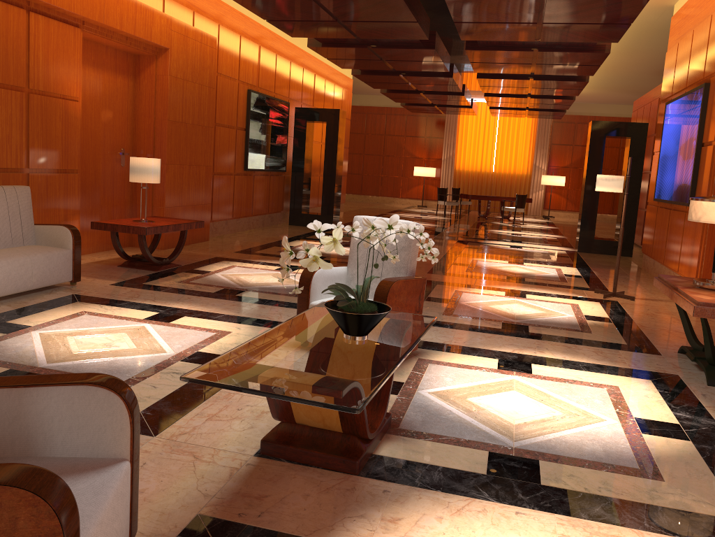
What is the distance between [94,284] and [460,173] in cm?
1895

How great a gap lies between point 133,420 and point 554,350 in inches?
145

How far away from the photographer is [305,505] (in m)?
2.42

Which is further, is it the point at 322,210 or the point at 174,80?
the point at 322,210

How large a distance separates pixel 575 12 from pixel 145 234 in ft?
18.0

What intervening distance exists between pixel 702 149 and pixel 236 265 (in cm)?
578

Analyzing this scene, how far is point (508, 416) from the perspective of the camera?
3.47 meters

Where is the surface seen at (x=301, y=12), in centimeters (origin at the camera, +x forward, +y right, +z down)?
(811, -73, -302)

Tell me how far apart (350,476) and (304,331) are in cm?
75

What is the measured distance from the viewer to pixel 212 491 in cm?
248

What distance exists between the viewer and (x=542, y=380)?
4.13 metres

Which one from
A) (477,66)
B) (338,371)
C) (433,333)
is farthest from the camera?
(477,66)

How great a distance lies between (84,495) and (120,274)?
5.35 meters

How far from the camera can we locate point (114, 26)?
7.18 meters

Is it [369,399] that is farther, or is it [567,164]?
[567,164]

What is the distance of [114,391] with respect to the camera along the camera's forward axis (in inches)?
77.1

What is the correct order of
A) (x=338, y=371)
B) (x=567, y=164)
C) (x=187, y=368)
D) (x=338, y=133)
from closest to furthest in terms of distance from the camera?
(x=338, y=371) → (x=187, y=368) → (x=338, y=133) → (x=567, y=164)

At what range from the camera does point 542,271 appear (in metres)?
9.07

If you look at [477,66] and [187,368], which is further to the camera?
[477,66]

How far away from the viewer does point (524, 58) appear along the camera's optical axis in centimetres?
1014

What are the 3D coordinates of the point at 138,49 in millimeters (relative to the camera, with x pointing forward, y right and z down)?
(7981, -2824, -2504)

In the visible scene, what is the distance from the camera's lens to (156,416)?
10.4 ft

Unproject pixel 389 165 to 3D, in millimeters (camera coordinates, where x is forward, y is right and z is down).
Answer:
(24352, 1250, -3080)
